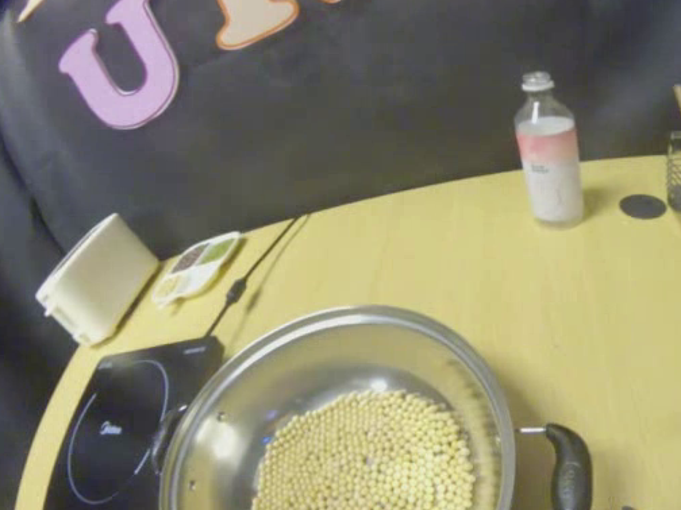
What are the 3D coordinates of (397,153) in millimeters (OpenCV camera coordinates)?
(72, -164, 604)

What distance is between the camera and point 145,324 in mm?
670

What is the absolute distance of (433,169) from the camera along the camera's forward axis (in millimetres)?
608

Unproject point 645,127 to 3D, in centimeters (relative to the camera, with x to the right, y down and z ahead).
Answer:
(37.6, -22.1, 45.9)

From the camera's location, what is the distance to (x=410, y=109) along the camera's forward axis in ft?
1.808

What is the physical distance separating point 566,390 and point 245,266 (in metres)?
0.508

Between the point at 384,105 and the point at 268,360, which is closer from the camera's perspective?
the point at 268,360

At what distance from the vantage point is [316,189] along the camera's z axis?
678 mm

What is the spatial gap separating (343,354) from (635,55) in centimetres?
50.8

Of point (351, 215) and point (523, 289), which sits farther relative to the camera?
point (351, 215)

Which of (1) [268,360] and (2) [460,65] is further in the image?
(2) [460,65]

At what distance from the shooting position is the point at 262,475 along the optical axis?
0.324 meters

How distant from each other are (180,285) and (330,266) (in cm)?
28.0

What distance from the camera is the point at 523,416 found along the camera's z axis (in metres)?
0.267

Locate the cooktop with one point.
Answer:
[110,463]

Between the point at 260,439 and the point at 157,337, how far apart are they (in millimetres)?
343

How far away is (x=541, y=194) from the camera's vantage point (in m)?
0.415

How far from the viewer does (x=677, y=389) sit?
0.723ft
